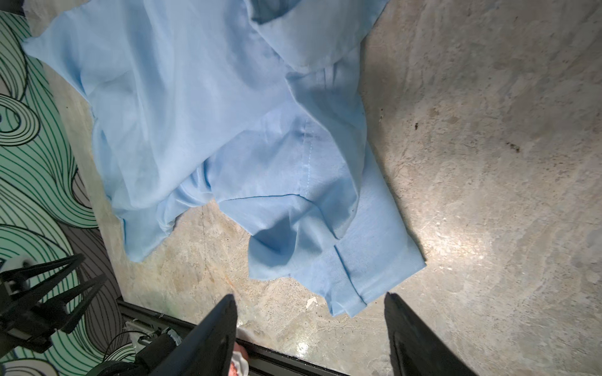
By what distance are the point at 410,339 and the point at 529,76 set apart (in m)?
0.158

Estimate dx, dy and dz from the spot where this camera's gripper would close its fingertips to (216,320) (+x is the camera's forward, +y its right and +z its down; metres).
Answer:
(-0.019, -0.032, -0.005)

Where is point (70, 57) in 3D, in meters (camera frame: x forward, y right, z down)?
(0.314, -0.355, -0.178)

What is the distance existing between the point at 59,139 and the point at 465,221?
2.877 feet

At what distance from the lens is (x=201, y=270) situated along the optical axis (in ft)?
1.158

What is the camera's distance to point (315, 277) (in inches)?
8.73

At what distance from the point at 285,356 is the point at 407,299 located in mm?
205

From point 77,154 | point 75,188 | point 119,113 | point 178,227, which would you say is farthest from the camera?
point 75,188

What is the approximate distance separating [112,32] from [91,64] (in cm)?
7.5

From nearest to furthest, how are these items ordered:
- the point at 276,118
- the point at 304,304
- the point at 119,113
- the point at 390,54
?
the point at 390,54 < the point at 276,118 < the point at 304,304 < the point at 119,113

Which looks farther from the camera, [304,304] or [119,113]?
[119,113]

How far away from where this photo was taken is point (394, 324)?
84mm

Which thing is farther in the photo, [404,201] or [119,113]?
[119,113]

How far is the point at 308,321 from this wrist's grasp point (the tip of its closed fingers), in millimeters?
196

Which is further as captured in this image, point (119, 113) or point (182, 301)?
point (182, 301)

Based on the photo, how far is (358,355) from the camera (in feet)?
0.762

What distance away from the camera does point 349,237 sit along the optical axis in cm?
19.4

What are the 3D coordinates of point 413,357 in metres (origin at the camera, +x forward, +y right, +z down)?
(0.071, 0.035, 0.055)

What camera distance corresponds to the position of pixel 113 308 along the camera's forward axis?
594mm

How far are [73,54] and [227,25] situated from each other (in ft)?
1.107

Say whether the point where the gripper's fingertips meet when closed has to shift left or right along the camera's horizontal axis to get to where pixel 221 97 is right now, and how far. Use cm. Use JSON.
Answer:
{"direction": "left", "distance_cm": 7.1}

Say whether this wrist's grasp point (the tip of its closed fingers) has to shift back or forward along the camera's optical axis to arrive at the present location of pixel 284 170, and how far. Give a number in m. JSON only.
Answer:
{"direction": "forward", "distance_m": 0.096}

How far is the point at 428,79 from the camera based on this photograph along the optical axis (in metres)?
0.151

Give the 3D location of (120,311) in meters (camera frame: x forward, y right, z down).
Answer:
(0.604, -0.543, 0.339)

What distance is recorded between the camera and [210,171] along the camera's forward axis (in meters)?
0.234

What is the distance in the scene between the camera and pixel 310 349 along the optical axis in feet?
0.875

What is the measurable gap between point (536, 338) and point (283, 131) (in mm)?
241
